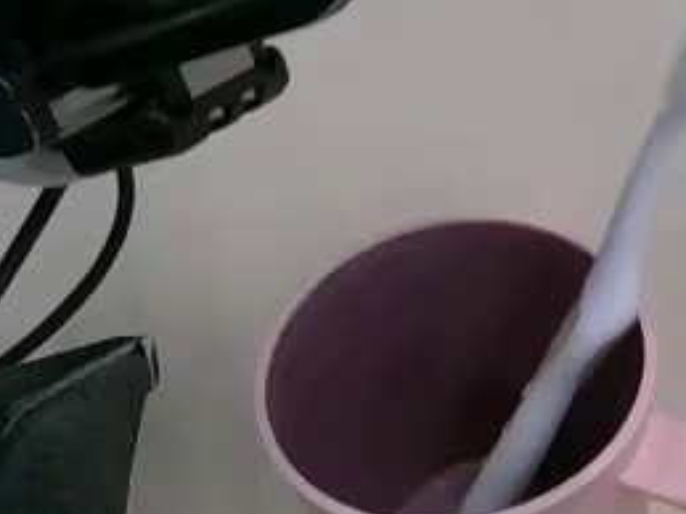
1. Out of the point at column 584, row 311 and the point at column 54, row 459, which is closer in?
Of the point at column 54, row 459 and the point at column 584, row 311, the one nearer the lens is the point at column 54, row 459.
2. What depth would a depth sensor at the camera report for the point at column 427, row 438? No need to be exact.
The point at column 427, row 438 lies at roughly 11 in from the camera.
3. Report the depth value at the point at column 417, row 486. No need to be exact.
The camera sees the point at column 417, row 486 at a depth of 11 in.
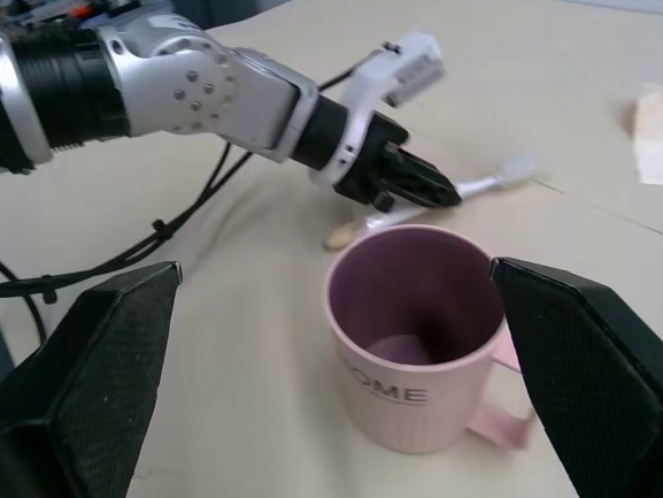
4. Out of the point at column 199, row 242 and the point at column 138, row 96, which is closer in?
Of the point at column 138, row 96 and the point at column 199, row 242, the one nearer the lens is the point at column 138, row 96.
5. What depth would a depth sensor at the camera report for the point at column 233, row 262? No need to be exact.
The point at column 233, row 262 lies at roughly 15 in from the camera.
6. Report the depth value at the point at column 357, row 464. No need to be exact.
The camera sees the point at column 357, row 464 at a depth of 10 in.
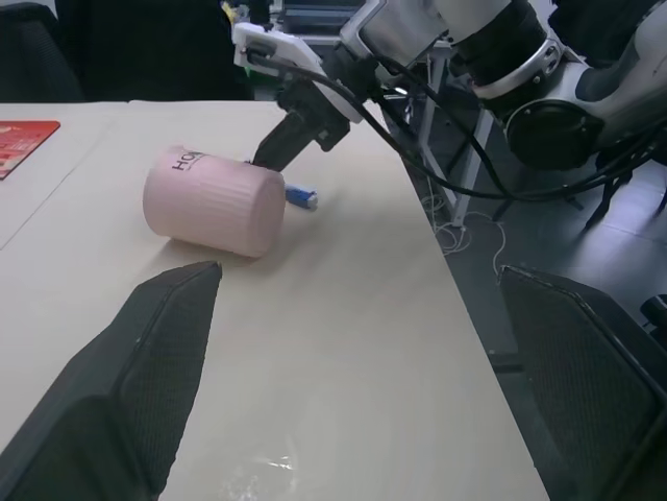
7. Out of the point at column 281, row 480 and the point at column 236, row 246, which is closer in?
Of the point at column 236, row 246 and the point at column 281, row 480, the one nearer the lens is the point at column 281, row 480.
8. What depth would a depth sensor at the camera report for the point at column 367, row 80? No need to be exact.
The point at column 367, row 80 lies at roughly 13 in from the camera.
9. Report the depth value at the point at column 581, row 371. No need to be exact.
The camera sees the point at column 581, row 371 at a depth of 3 in.
